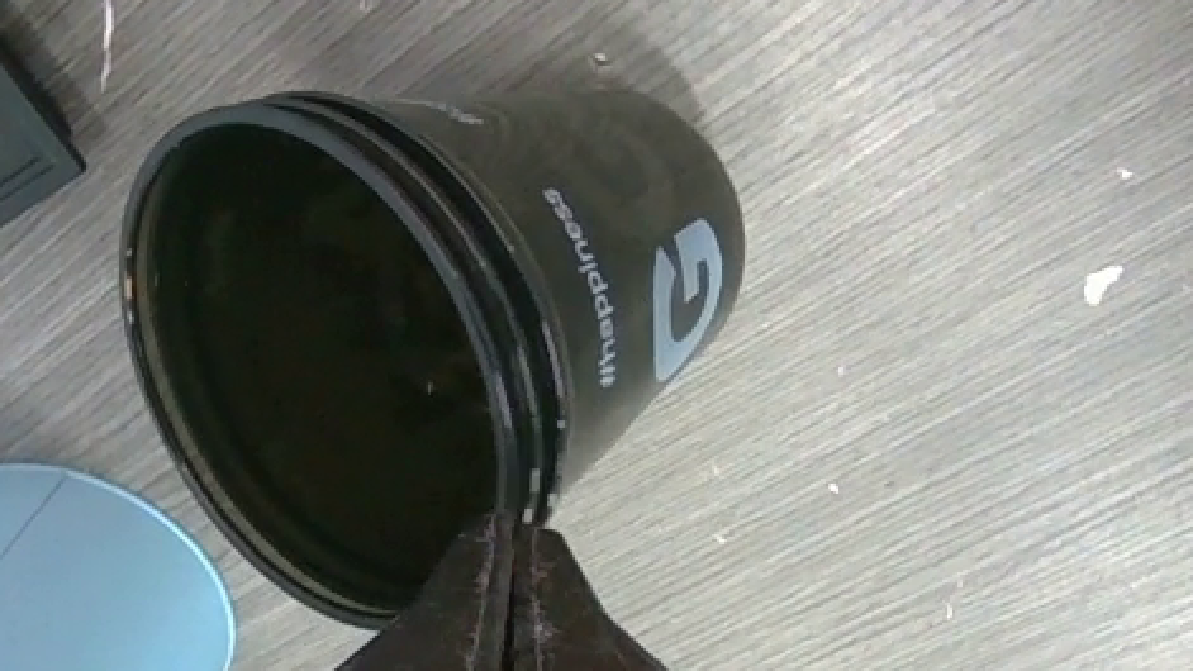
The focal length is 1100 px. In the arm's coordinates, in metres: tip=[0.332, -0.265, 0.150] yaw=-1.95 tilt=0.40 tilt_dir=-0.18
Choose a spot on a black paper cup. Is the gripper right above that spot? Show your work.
Black paper cup: pixel (388, 370)
Going straight down, the gripper lands at: (515, 493)
Gap right in the picture ≈ -0.029 m
Gap up in the picture ≈ -0.008 m (measured in the arm's xy plane; from this camera angle, the point appears above the landing spot)
Picture right, in the arm's axes = (cos(yaw), sin(yaw)) = (cos(-1.95), sin(-1.95)) = (-0.370, -0.929)
Picture up, in the arm's axes = (-sin(yaw), cos(yaw)) = (0.929, -0.370)
Move = gap right × picture right + gap up × picture up = -0.029 × (-0.370, -0.929) + (-0.008) × (0.929, -0.370) = (0.003, 0.030) m
New position = tip + move = (0.332, -0.265) + (0.003, 0.030) = (0.335, -0.235) m
Length of the move = √(0.003² + 0.030²) = 0.030 m
Lined up (within 0.02 m)? 0.030 ≥ 0.02, so no
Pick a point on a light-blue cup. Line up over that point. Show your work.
Light-blue cup: pixel (39, 611)
Going straight down, the gripper lands at: (515, 493)
Gap right in the picture ≈ -0.128 m
Gap up in the picture ≈ -0.090 m
Picture right, in the arm's axes = (cos(yaw), sin(yaw)) = (cos(-1.95), sin(-1.95)) = (-0.370, -0.929)
Picture up, in the arm's axes = (-sin(yaw), cos(yaw)) = (0.929, -0.370)
Move = gap right × picture right + gap up × picture up = -0.128 × (-0.370, -0.929) + (-0.090) × (0.929, -0.370) = (-0.036, 0.152) m
New position = tip + move = (0.332, -0.265) + (-0.036, 0.152) = (0.296, -0.113) m
Length of the move = √((-0.036)² + 0.152²) = 0.156 m
Lined up to begin with (within 0.02 m)? 0.156 ≥ 0.02, so no
